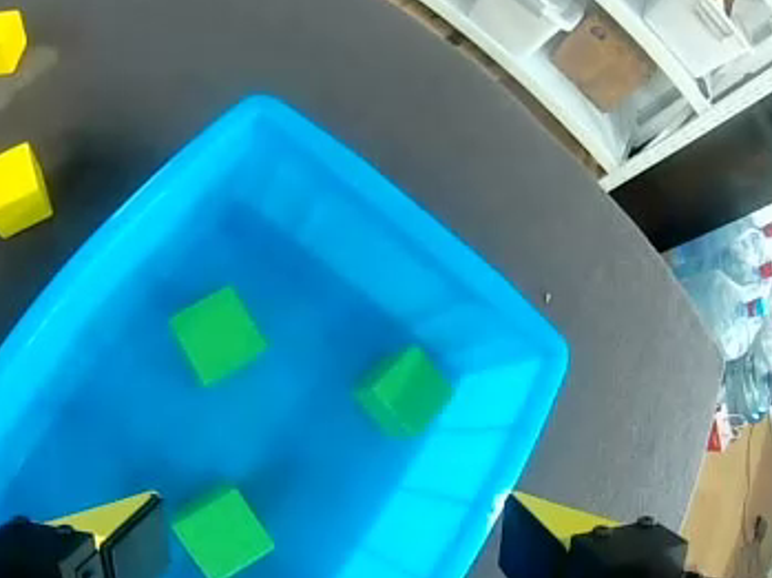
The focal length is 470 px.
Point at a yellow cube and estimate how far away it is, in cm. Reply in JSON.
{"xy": [14, 198], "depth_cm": 16.2}
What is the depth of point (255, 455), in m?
0.20
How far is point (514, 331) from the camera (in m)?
0.18
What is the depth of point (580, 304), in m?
0.28
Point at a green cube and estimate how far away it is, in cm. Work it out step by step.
Position in the image: (220, 339)
Edge pixels: (199, 300), (235, 368)
Size in the image = √((235 - 199)² + (368 - 300)²) = 77 px
True size ≈ 3.0 cm
Depth = focal length × true size / size in the image = 470 × 3.0 / 77 = 18.3 cm
